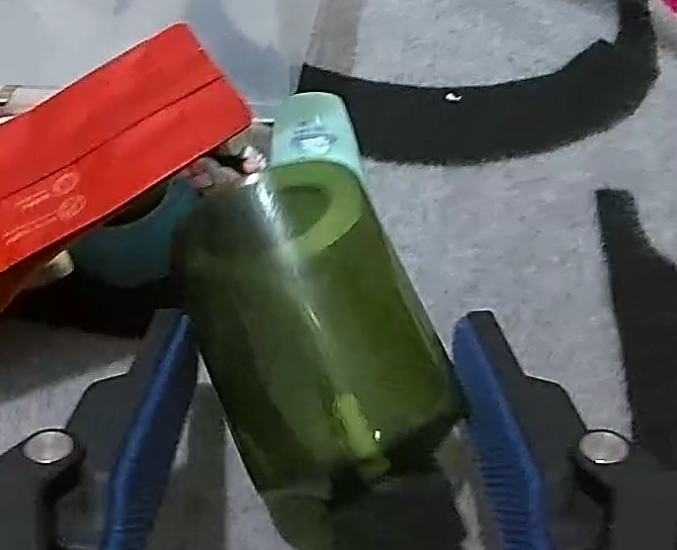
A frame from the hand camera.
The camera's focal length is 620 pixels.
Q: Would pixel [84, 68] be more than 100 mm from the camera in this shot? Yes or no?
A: yes
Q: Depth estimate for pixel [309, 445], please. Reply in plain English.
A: Maybe 98 mm.
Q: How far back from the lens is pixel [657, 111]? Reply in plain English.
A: Depth: 187 mm.
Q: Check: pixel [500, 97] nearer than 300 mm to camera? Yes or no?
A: yes
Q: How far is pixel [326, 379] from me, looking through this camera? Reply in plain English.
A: Around 99 mm.
